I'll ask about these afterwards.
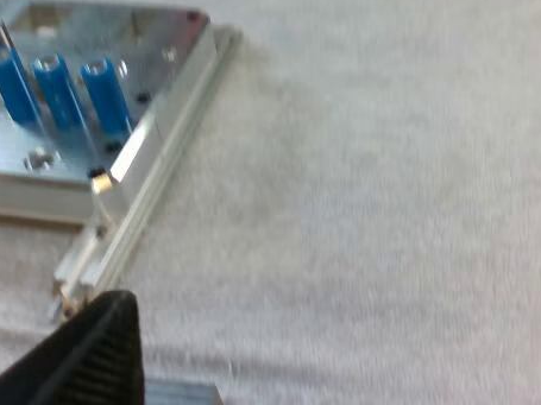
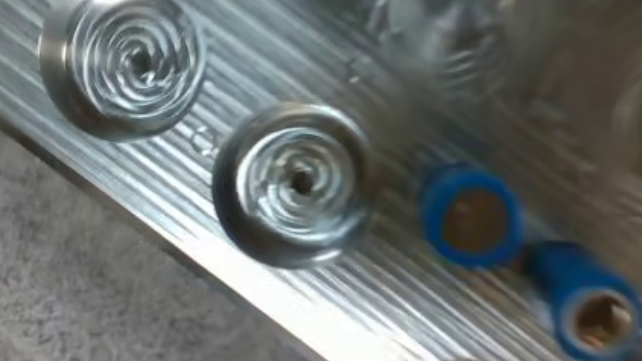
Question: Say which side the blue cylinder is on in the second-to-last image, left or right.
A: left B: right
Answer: A: left

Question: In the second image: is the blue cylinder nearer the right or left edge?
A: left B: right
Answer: B: right

